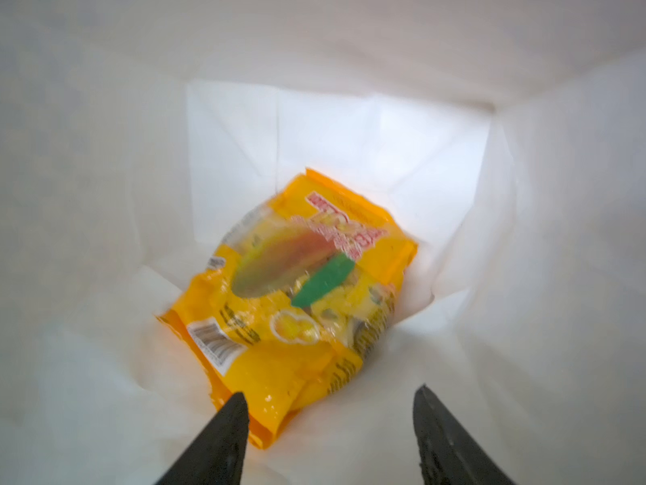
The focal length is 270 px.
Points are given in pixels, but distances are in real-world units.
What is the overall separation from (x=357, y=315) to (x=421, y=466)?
111mm

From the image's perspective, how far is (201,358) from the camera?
189 millimetres

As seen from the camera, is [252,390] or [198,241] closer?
[252,390]

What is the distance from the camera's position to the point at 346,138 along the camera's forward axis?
0.795 ft

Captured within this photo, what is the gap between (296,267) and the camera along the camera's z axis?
0.21 meters

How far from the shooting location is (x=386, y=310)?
0.20m

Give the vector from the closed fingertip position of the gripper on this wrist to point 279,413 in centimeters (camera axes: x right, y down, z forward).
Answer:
(-2.7, 4.2, 6.4)

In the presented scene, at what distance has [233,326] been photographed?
196mm

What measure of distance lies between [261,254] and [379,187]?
0.12 metres

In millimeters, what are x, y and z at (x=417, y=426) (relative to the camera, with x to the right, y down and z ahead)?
(31, 57, 89)

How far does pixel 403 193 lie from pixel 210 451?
227 mm

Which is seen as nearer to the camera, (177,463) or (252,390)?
(177,463)

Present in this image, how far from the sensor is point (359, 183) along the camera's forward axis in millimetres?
256

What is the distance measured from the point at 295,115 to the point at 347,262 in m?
0.13

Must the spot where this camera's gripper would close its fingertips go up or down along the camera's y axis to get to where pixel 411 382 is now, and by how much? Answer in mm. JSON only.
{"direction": "down", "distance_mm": 49}

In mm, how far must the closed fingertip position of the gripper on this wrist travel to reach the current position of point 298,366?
86

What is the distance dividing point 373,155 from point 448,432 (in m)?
0.21

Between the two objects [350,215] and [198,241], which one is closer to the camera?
[350,215]

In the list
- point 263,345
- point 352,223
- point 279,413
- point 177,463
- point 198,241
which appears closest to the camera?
point 177,463

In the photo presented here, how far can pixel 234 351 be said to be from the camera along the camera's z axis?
182 millimetres

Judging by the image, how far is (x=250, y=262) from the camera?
21.9 centimetres

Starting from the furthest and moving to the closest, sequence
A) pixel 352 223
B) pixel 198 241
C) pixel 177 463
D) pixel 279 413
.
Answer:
pixel 198 241
pixel 352 223
pixel 279 413
pixel 177 463

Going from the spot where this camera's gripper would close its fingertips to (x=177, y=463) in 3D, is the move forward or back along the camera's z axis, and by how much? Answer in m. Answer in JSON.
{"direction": "back", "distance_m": 0.031}

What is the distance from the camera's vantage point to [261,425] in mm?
160

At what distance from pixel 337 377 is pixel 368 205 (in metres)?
0.14

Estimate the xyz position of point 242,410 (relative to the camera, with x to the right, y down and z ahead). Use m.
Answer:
(-0.025, 0.049, 0.085)

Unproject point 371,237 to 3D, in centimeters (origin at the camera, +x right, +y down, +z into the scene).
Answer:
(4.0, -0.3, 22.2)
